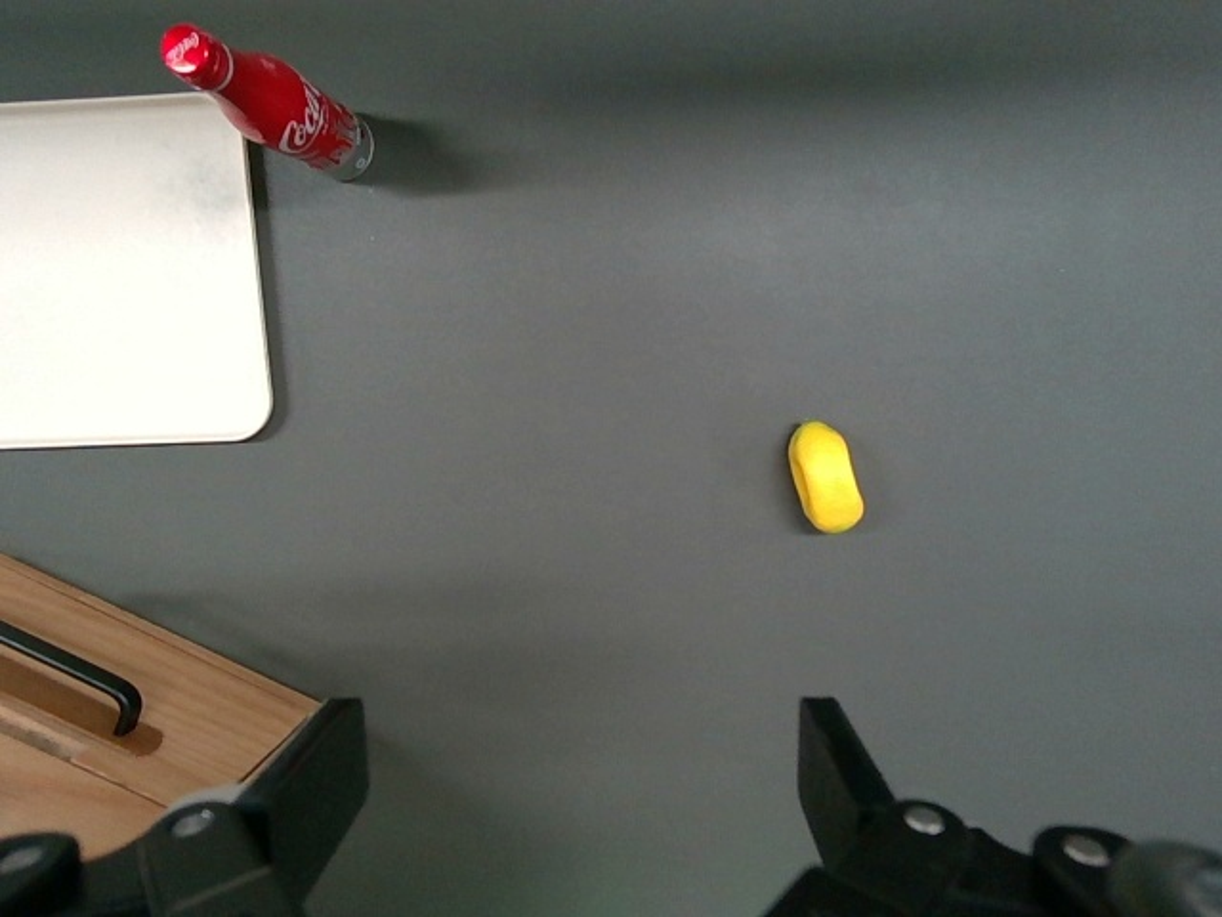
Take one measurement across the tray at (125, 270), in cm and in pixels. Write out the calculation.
Actual size ≈ 27.2 cm
Opposite edges: (127, 97), (138, 443)
Size in pixels = sqrt((138 - 127)^2 + (443 - 97)^2) = 346 px
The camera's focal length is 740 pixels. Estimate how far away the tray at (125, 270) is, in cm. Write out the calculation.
Distance = focal length * actual size / size in pixels = 740 * 27.2 / 346 = 58.2 cm
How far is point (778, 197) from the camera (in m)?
0.56
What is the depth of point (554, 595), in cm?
60.7
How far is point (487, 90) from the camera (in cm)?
55.6
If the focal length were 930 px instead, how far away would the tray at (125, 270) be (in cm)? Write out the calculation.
Distance = focal length * actual size / size in pixels = 930 * 27.2 / 346 = 73.1 cm
